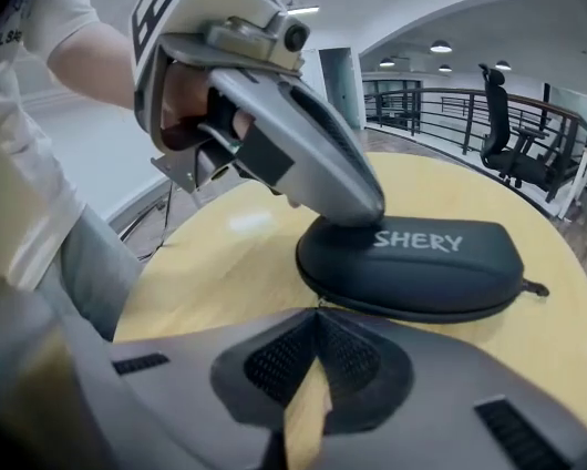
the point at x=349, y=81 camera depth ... 127.4 inches
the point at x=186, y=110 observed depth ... 3.6 inches
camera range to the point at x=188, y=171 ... 4.7 inches
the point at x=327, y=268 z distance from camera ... 4.6 inches
